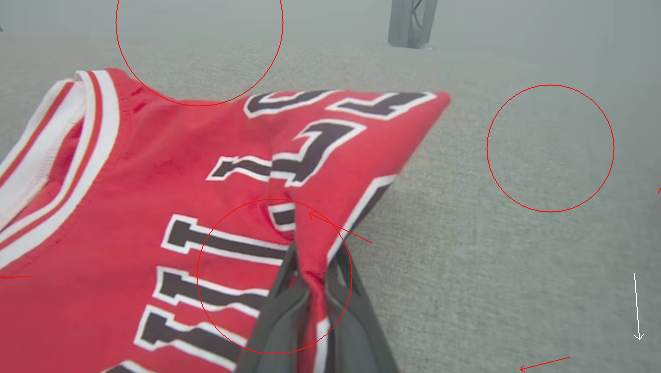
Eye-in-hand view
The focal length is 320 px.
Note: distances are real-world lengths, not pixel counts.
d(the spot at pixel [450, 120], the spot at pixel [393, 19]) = 0.424 m
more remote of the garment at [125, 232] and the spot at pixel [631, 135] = the spot at pixel [631, 135]
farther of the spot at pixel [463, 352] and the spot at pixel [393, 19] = the spot at pixel [393, 19]
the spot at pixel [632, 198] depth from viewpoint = 0.169 m
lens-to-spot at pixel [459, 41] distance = 0.566 m
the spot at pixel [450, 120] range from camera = 0.217 m
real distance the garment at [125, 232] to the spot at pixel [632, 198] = 0.247 m
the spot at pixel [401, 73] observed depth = 0.267 m
